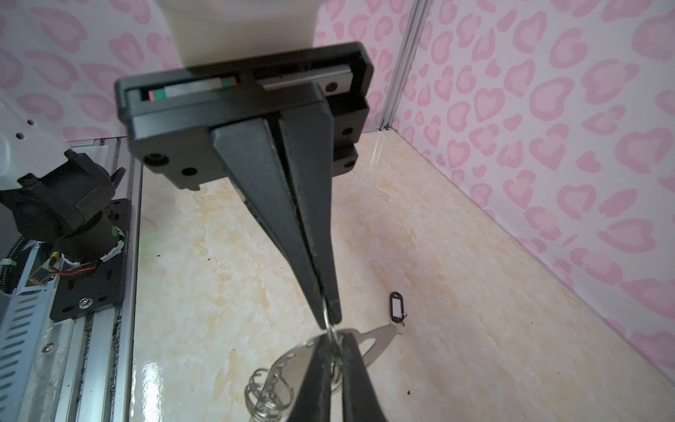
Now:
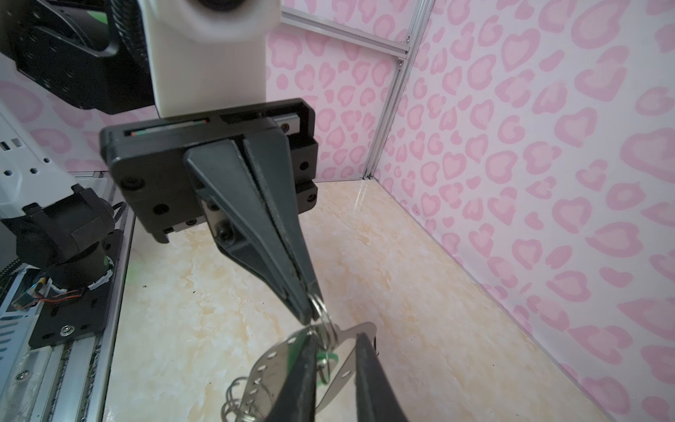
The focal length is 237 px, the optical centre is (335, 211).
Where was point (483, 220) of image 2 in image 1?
[523, 166]
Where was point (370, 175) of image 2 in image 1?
[388, 126]
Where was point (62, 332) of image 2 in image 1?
[81, 305]
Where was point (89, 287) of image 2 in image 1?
[101, 259]
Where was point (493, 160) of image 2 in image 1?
[540, 92]
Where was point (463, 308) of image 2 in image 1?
[496, 264]
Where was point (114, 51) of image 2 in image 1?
out of view
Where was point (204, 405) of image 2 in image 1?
[230, 372]
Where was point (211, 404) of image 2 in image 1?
[236, 371]
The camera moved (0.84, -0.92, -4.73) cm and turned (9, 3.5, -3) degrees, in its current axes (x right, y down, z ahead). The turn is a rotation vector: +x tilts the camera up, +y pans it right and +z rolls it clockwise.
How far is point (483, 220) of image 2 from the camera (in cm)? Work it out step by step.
In image 1: (523, 166)
Lens distortion: small
With the camera's turn undone = (523, 166) rotated by (-9, -3.5, 3) degrees = (499, 214)
Parallax in x = 499 - 483 = 16 px
Pixels from centre = 499 - 335 = 164 px
Depth = (focal length × move right - pixels from centre × move ahead) / parallax = (237 × 0.84 - 164 × (-4.73)) / 16 = (199.08 - (-775.72)) / 16 = 974.8 / 16 = 60.9 cm
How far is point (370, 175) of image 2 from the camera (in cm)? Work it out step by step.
In image 1: (388, 126)
Lens distortion: small
With the camera's turn undone = (388, 126) rotated by (-9, -3.5, 3) degrees = (374, 169)
Parallax in y = 169 - 175 = -6 px, too small to triangulate
Estimated depth ≈ 94.9 cm
